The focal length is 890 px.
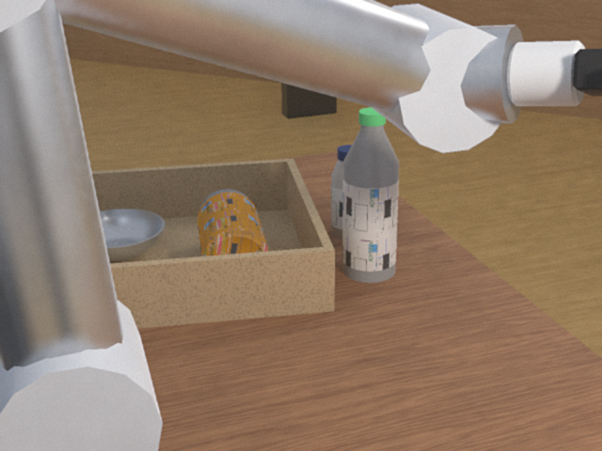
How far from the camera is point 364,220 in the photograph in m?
1.016

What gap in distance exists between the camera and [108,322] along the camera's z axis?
0.537 meters

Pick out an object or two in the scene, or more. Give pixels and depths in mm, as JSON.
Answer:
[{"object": "bottle", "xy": [370, 203], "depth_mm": 1006}]

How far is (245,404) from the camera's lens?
2.712 ft

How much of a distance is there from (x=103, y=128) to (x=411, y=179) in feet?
4.605

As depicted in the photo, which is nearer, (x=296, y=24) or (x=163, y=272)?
(x=296, y=24)

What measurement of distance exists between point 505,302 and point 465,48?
409 mm

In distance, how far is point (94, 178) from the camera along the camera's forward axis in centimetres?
118.2

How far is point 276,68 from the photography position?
586 mm

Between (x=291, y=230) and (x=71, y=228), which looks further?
(x=291, y=230)

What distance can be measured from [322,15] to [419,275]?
0.532 metres

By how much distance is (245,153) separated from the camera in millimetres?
3473

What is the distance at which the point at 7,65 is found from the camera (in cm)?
44.8

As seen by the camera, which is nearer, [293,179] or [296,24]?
[296,24]

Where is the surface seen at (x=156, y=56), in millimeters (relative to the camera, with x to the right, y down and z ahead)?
(-769, -899, 4715)

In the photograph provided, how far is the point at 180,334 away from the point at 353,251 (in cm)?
22.9

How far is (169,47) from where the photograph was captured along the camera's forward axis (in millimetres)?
539

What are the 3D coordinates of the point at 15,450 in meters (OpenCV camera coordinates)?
(-0.166, 0.131, 0.516)
